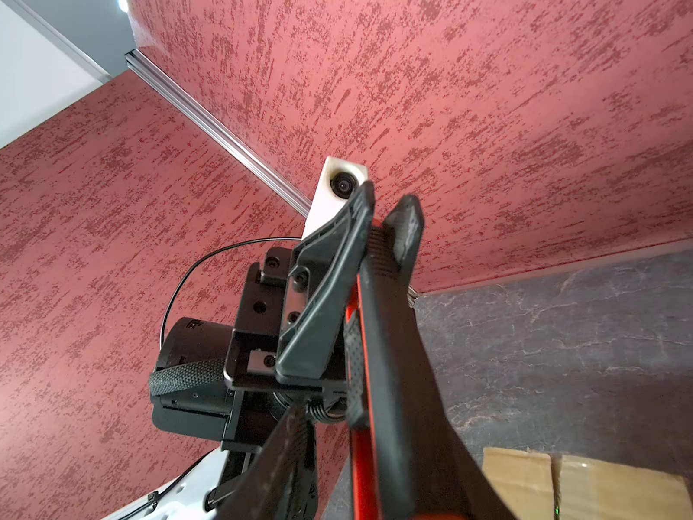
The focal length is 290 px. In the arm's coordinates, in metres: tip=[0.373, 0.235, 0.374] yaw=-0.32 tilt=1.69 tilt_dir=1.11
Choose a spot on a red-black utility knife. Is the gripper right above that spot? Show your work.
Red-black utility knife: pixel (354, 355)
Spot straight below the gripper: below the image
Gap right in the image ≈ 0.016 m
Gap up in the image ≈ 0.002 m
Image right, in the arm's axes = (cos(yaw), sin(yaw)) = (cos(-0.32), sin(-0.32)) = (0.949, -0.315)
Image up, in the arm's axes = (-sin(yaw), cos(yaw)) = (0.315, 0.949)
Move = gap right × image right + gap up × image up = 0.016 × (0.949, -0.315) + 0.002 × (0.315, 0.949) = (0.016, -0.003) m
New position = tip + move = (0.373, 0.235) + (0.016, -0.003) = (0.389, 0.232) m
Length of the move = √(0.016² + (-0.003)²) = 0.016 m
Lined up (within 0.02 m)? 0.016 < 0.02, so yes
